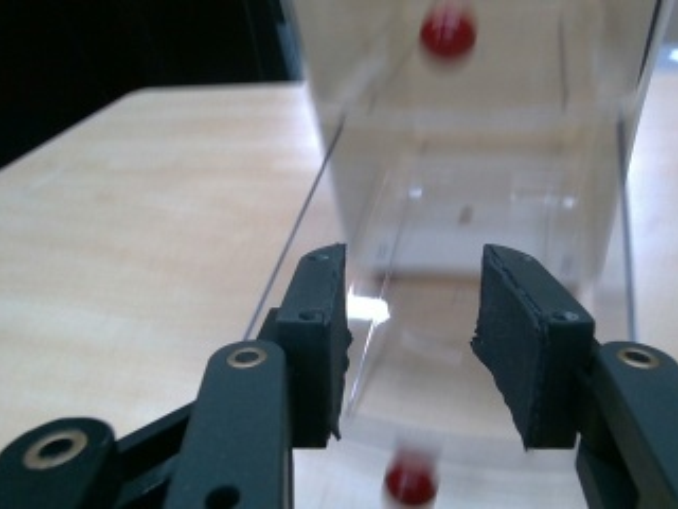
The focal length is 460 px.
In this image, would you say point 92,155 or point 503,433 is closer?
point 503,433

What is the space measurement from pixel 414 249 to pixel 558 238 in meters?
0.08

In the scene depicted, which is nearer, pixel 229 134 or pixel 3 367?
pixel 3 367

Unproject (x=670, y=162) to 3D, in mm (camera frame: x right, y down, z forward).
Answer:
(220, -61, 287)

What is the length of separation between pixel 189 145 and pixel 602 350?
0.45 metres

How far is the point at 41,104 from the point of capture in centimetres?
122.7

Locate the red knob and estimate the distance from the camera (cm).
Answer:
[409, 480], 17.1 cm

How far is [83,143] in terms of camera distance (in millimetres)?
518

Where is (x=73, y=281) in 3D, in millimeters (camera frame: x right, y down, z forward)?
(-175, 18, 318)

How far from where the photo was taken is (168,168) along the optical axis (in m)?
0.43

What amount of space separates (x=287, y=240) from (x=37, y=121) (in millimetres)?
1205

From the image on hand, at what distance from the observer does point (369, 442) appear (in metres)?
0.19

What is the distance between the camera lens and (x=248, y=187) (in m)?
0.37

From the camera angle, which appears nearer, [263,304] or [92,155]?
[263,304]

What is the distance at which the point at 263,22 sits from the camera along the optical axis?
1.40 m

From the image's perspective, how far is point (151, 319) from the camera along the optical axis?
27.2cm

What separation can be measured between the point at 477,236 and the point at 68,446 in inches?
9.70

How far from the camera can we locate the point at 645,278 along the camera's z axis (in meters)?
0.22
